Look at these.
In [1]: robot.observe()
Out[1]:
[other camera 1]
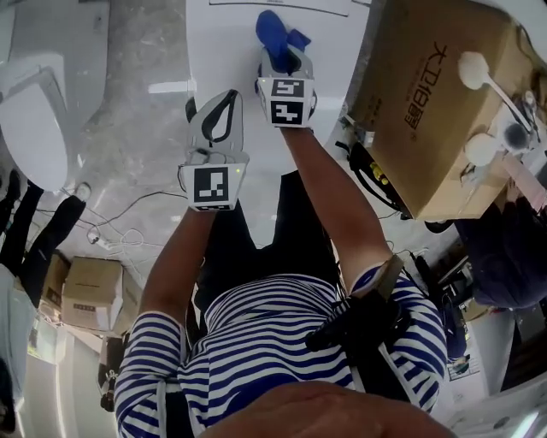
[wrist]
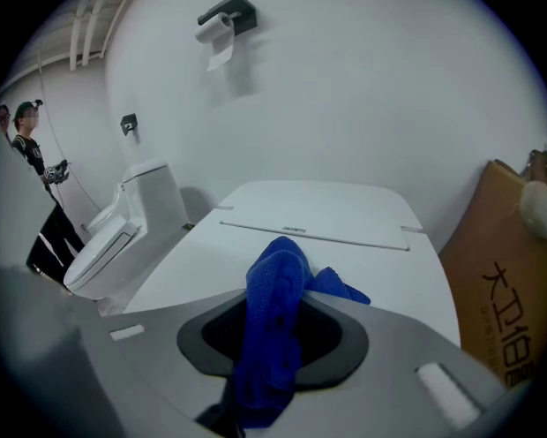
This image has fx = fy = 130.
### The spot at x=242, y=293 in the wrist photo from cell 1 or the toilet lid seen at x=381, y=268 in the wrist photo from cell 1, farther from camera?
The toilet lid seen at x=381, y=268 in the wrist photo from cell 1.

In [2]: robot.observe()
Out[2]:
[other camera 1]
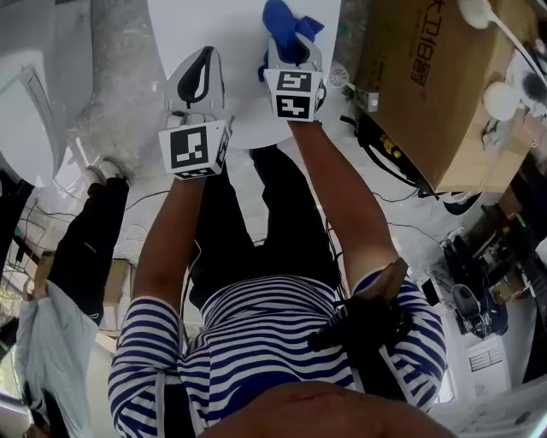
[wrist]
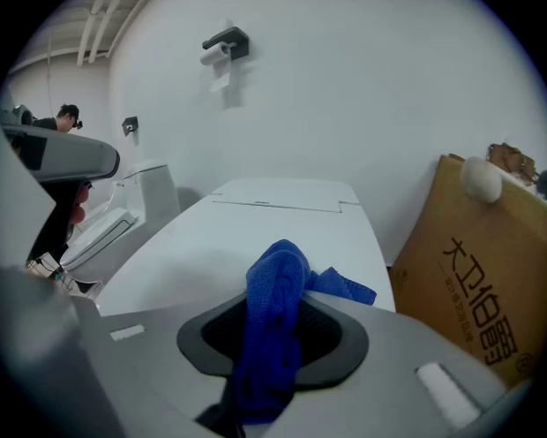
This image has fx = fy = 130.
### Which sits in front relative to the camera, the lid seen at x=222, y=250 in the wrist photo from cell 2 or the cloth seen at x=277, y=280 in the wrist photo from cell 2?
The cloth.

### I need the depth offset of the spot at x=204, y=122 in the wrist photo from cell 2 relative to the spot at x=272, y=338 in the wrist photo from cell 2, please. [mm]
About 469 millimeters.

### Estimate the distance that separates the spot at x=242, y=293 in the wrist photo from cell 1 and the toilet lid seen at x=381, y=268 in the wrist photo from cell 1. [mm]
About 153 millimeters.

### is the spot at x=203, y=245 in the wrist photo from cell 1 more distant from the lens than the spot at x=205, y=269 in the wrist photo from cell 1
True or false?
True.

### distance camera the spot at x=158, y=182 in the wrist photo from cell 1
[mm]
About 463 millimeters.

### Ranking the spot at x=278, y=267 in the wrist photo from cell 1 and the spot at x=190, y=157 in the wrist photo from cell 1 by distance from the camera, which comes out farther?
The spot at x=190, y=157 in the wrist photo from cell 1.

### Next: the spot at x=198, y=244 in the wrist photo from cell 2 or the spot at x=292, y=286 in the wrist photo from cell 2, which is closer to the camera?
The spot at x=292, y=286 in the wrist photo from cell 2.

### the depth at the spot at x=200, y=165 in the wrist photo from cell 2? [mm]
About 678 millimeters.

